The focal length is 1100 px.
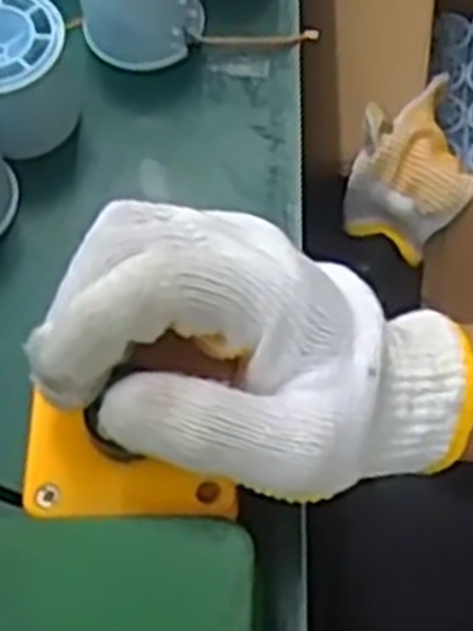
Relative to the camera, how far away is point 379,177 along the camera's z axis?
82.1 cm

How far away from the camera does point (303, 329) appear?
13.40 inches

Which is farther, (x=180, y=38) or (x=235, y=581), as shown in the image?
(x=180, y=38)

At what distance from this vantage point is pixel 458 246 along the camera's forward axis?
0.817 meters

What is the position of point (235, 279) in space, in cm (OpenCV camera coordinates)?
(0.0, -1.1, 33.0)

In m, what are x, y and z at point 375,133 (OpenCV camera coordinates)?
(0.105, -0.138, 0.821)

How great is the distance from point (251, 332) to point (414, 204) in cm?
50.6

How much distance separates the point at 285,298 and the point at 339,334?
24 millimetres

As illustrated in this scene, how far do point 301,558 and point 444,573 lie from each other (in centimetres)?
21.6

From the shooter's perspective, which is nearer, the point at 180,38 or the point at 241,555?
the point at 241,555

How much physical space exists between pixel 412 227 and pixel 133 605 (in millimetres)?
541

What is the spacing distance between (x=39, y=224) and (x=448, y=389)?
20.3cm

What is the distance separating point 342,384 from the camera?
13.63 inches

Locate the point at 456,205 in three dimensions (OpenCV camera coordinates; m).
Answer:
(0.161, -0.080, 0.793)

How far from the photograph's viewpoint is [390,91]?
42.86 inches

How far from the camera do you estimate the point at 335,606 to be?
606 mm

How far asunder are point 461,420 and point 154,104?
209mm

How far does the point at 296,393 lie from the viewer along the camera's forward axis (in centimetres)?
34.5

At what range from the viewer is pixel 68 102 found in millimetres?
498

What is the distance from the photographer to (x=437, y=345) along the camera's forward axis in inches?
15.51
